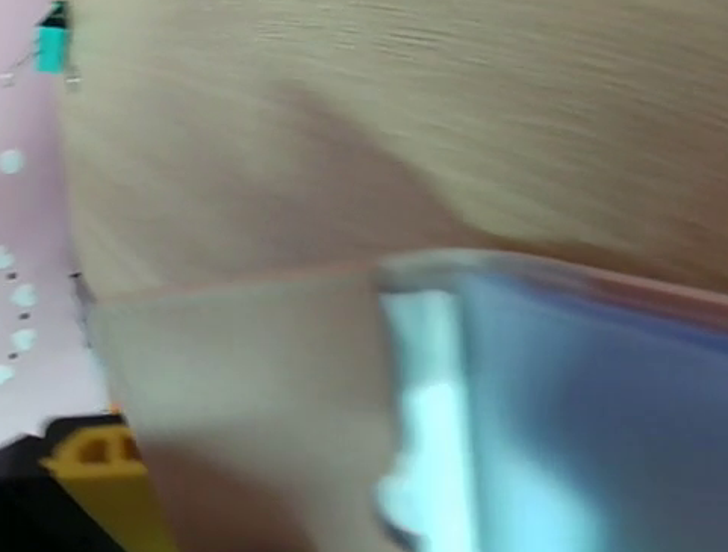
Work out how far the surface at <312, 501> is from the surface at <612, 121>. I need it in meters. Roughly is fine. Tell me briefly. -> It's about 0.09 m.
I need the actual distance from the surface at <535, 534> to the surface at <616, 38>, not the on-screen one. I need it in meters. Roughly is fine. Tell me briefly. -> About 0.09 m.
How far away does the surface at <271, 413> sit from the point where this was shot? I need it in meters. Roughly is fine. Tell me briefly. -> Roughly 0.12 m.
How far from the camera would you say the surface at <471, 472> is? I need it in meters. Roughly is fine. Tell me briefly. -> It's 0.12 m away.
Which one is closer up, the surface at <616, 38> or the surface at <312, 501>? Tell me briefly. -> The surface at <616, 38> is closest.
